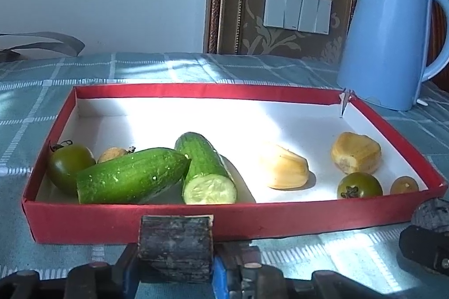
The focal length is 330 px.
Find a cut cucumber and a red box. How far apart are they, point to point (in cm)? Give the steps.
Cut cucumber: pixel (132, 178), depth ≈ 19.1 cm
Red box: pixel (237, 113), depth ≈ 34.4 cm
Gap across the image ≈ 11.1 cm
Depth gap = 34.4 − 19.1 = 15.3 cm
Distance = √(gap across the image² + depth gap²) = √(11.1² + 15.3²) = 18.9 cm
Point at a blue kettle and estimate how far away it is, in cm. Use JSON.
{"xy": [386, 69], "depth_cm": 43.0}
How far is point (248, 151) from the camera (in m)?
0.291
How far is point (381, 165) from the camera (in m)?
0.284
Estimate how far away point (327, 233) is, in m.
0.208
